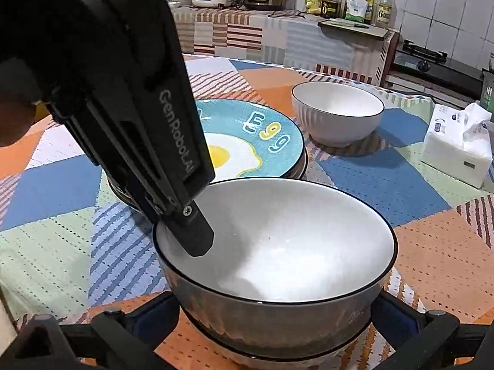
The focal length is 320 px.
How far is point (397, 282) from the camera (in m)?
0.248
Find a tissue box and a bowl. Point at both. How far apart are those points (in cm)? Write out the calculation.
Tissue box: at (456, 147), depth ≈ 35.4 cm
Bowl: at (339, 125), depth ≈ 35.3 cm
Gap in the image plane ≈ 15.8 cm
Depth gap = 35.4 - 35.3 = 0.1 cm
Distance = sqrt(gap in the image plane^2 + depth gap^2) = sqrt(15.8^2 + 0.1^2) = 15.8 cm
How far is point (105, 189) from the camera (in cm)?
31.1
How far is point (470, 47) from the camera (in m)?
1.264
